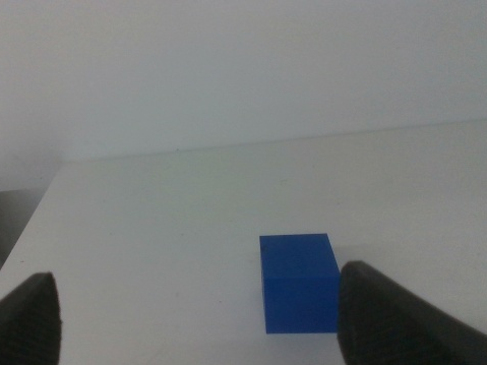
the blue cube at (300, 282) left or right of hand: right
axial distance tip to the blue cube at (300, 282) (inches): 6
